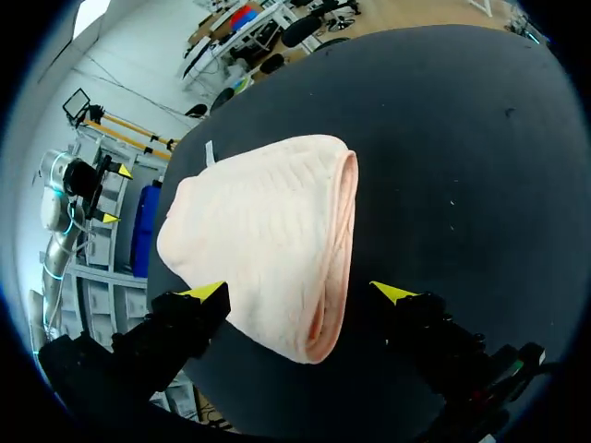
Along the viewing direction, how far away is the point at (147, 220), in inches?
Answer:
50.9
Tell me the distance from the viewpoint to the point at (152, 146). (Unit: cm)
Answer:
149.4
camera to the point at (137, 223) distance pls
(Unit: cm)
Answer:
133.0
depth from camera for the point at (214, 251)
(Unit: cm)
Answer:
21.5
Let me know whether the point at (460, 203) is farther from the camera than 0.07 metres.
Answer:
Yep.
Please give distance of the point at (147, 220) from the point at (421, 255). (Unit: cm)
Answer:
182.7
